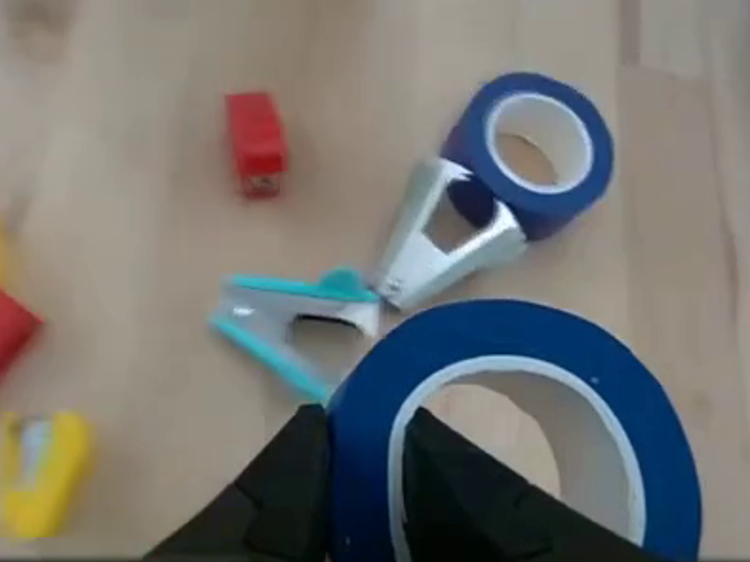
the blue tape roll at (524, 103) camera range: 24 cm
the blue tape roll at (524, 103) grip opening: 6 cm
